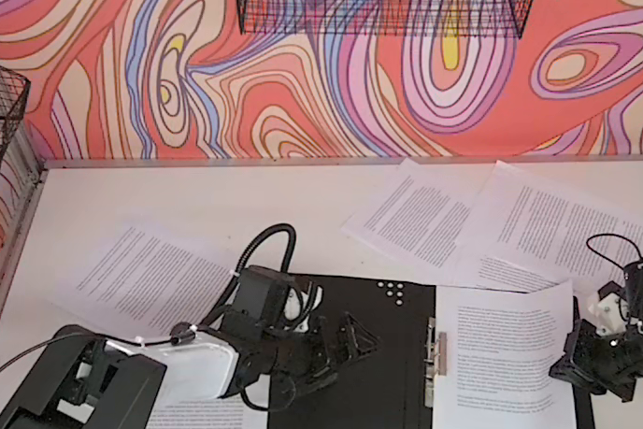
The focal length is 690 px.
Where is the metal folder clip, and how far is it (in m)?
(436, 354), 0.978 m
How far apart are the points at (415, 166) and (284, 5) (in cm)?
37.7
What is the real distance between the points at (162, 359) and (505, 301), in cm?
64.5
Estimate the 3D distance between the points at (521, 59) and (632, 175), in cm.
32.1
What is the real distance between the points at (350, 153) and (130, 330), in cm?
51.0
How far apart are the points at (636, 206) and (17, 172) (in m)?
1.098
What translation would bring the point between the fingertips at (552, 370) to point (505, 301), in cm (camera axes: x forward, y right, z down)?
10.4, -3.9, -8.3
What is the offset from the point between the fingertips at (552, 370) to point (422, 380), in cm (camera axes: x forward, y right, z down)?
2.0, -17.5, 1.9
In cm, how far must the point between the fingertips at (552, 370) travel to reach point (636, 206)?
41.3
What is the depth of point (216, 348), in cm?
68.2
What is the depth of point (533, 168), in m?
1.247
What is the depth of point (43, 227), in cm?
116.9
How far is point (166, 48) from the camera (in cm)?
110.2
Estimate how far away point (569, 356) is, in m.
0.832
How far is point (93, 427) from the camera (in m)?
0.498
